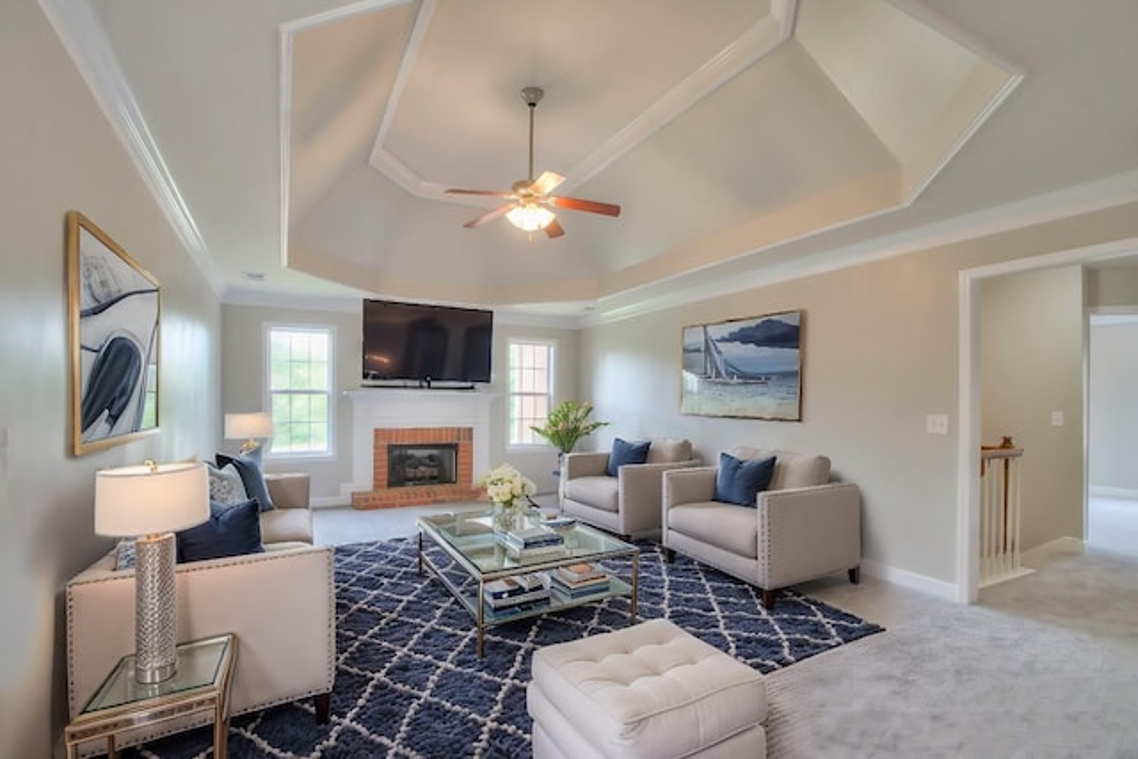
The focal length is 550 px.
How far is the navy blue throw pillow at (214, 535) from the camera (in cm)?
226.0
